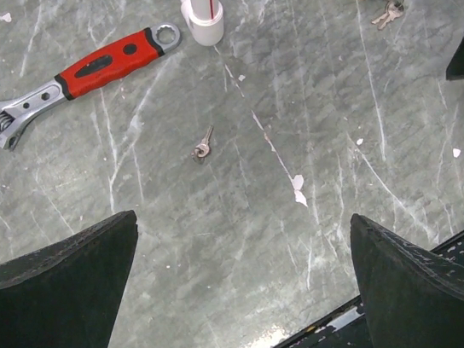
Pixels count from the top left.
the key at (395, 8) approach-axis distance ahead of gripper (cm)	33.3
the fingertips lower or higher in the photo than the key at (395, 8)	lower
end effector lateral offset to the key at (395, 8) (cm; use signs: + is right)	16.0
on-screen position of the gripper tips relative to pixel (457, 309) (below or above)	above
